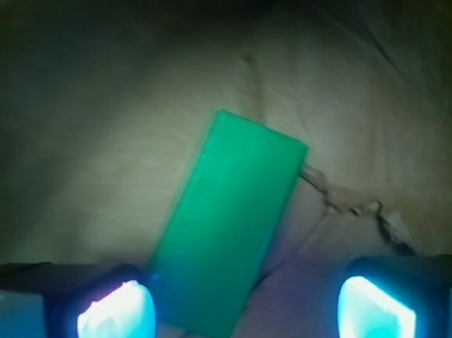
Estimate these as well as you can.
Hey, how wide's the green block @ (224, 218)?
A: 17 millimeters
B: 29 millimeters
B
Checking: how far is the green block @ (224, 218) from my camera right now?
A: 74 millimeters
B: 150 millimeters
A
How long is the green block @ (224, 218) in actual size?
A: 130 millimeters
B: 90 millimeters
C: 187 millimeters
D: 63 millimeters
D
